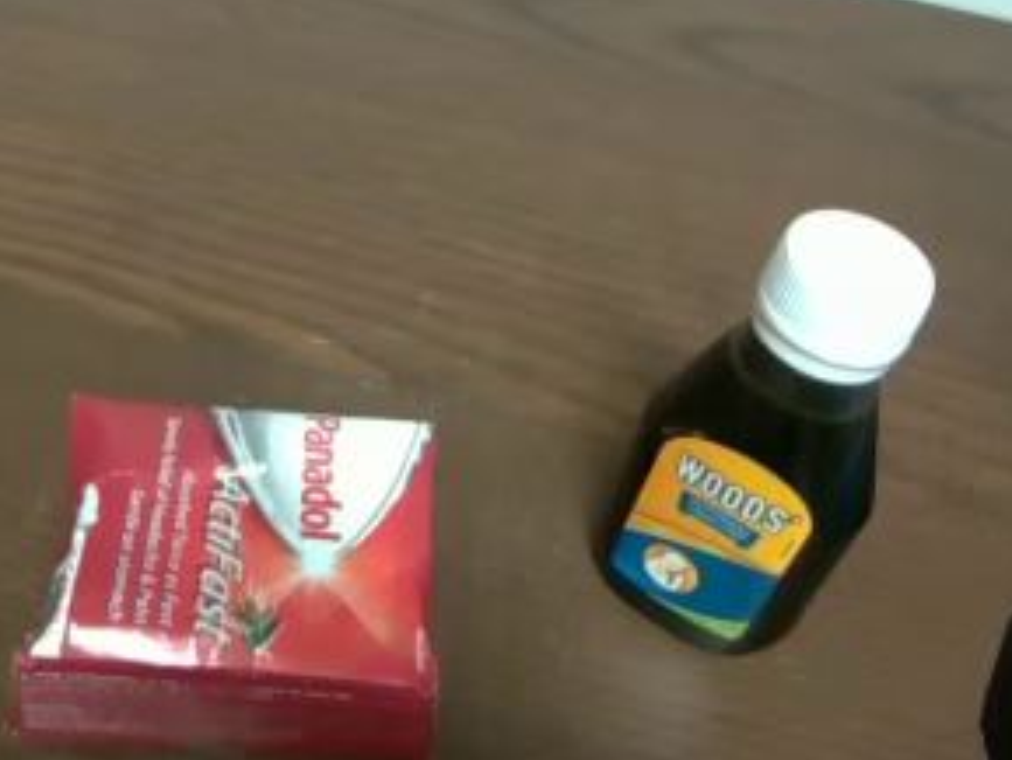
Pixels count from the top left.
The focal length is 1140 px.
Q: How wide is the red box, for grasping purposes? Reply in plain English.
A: About 8 centimetres.
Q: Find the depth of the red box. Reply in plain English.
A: The red box sits about 23 centimetres away.
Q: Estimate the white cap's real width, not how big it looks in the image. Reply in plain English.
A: Maybe 3 centimetres.
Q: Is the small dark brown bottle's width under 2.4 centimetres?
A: No
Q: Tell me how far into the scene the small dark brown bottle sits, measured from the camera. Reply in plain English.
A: Looks like 24 centimetres.
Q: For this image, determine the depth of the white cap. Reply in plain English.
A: The camera is 21 centimetres from the white cap.
